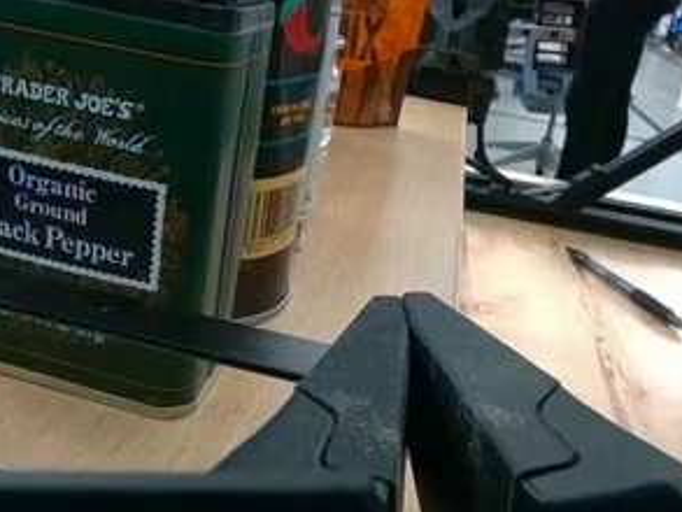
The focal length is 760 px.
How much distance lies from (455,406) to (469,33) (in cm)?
47.2

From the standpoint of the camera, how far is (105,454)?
14.0cm

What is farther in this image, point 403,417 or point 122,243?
point 122,243

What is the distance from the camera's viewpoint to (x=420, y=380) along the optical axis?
0.090 metres

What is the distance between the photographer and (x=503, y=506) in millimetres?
66

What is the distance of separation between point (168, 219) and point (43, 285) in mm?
28

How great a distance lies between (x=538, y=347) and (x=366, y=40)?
0.888 ft

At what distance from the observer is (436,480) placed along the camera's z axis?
3.52 inches

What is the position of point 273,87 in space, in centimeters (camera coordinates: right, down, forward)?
(-1.4, -3.6, 15.9)

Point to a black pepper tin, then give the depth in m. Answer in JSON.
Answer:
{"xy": [89, 192], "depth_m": 0.133}

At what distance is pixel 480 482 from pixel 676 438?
0.443 m

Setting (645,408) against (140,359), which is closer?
(140,359)

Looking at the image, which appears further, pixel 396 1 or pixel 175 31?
pixel 396 1

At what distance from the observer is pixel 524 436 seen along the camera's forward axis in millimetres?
67

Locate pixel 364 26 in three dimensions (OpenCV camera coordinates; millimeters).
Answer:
(12, -115, 370)

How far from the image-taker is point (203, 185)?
13.2 centimetres

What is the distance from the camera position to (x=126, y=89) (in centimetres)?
12.5

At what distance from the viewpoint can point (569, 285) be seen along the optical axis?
2.120 ft
